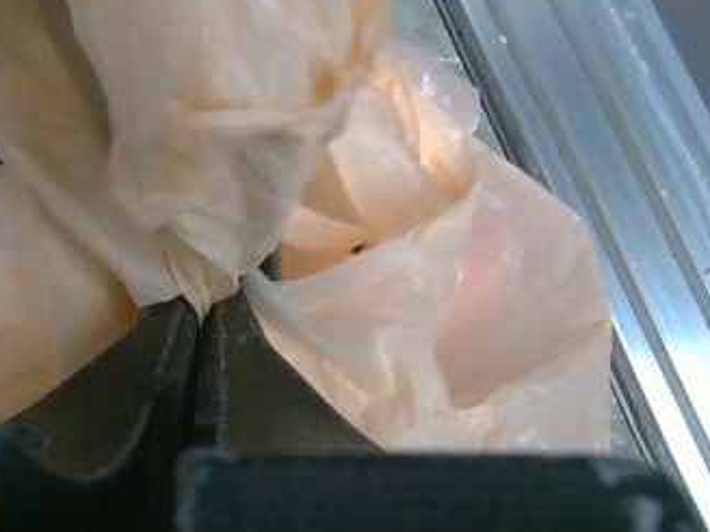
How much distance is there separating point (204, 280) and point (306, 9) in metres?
0.046

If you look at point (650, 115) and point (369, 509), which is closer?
point (369, 509)

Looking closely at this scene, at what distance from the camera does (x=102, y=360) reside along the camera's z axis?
0.325ft

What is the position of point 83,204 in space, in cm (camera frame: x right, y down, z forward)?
(-4.0, -0.9, 12.1)

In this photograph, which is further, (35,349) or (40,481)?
(35,349)

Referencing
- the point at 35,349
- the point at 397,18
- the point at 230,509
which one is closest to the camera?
the point at 230,509

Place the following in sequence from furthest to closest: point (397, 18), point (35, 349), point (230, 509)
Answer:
1. point (397, 18)
2. point (35, 349)
3. point (230, 509)

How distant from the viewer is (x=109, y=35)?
9.4cm

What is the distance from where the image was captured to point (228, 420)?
0.082 m

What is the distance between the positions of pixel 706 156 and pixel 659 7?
0.244 ft

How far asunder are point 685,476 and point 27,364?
0.311 metres

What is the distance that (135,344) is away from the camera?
0.105 meters

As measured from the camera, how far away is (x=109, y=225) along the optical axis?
12.3 centimetres

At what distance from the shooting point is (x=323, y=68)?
110mm

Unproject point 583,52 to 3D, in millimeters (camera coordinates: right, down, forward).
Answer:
(103, -98, 396)

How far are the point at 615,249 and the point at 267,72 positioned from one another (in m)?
0.300

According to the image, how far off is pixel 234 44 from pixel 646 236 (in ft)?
1.039

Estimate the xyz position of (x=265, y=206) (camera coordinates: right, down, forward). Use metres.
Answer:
(-0.014, -0.009, 0.125)

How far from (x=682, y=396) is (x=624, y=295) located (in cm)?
4.7

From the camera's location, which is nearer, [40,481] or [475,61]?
[40,481]

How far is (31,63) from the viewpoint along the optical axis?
0.343 feet

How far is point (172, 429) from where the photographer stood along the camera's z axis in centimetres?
8.5

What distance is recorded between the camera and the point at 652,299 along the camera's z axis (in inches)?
14.95
